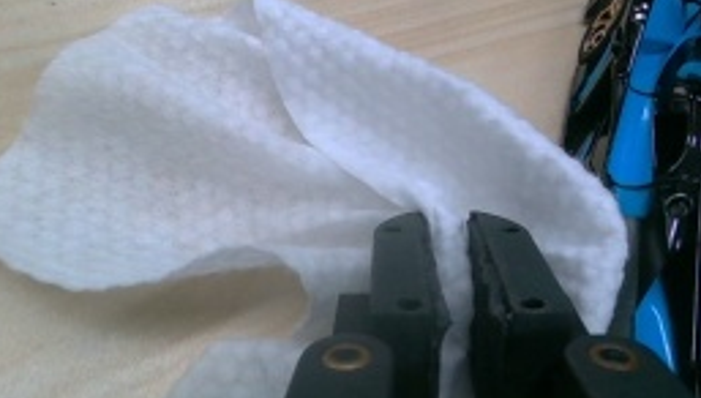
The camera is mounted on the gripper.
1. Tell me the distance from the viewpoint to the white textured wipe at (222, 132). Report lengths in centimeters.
9.8 centimeters from the camera.
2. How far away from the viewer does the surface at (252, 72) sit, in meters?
Maybe 0.105 meters.
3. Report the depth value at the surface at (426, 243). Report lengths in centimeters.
Its depth is about 8.7 centimeters.
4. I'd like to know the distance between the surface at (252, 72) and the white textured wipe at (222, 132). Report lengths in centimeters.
Straight line: 1.3 centimeters.
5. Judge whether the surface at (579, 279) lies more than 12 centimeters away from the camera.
No.
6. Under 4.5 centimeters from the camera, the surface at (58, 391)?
No.
